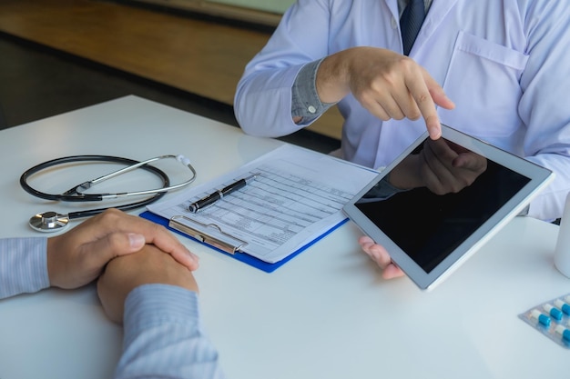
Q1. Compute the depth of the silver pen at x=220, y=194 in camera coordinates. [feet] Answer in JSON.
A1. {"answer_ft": 4.3}

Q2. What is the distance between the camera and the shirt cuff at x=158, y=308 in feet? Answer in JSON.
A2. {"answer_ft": 3.3}

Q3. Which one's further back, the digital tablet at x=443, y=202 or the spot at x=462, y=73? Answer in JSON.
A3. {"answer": "spot at x=462, y=73"}

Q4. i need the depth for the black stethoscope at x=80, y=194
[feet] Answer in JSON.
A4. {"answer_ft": 4.3}

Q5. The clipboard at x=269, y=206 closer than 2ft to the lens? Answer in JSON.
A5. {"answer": false}

